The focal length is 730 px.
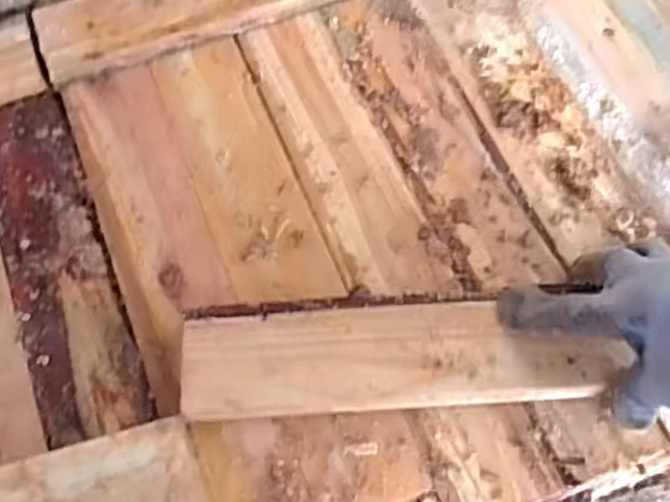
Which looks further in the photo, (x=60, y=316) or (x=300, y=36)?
(x=300, y=36)

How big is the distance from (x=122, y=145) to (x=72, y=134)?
43 millimetres

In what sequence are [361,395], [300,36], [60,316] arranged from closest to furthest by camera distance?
[361,395] < [60,316] < [300,36]

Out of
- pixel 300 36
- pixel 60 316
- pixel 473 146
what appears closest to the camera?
pixel 60 316

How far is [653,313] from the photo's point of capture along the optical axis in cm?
38.3

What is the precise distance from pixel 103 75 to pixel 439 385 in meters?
0.365

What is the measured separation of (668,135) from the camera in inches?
21.35

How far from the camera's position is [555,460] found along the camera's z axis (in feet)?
1.414

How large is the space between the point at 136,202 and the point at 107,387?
0.141m

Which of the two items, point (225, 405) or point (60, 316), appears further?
point (60, 316)

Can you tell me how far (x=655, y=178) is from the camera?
0.526 meters

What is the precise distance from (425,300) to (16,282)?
0.933ft

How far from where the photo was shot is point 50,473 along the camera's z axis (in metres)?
0.425

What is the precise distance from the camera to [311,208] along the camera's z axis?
52.2 cm

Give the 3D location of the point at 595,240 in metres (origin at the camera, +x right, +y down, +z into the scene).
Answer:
(0.178, -0.006, 0.502)

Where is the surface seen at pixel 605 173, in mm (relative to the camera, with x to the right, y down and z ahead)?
(194, -54, 529)

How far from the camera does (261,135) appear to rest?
1.824ft

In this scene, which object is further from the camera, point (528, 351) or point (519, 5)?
point (519, 5)

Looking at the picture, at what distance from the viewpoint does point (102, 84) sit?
0.588 m

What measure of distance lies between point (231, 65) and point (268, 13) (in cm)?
5.2

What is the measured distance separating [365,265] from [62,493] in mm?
239

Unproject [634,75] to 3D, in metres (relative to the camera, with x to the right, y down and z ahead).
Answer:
(0.229, -0.133, 0.570)

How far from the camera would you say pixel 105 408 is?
46.2 cm
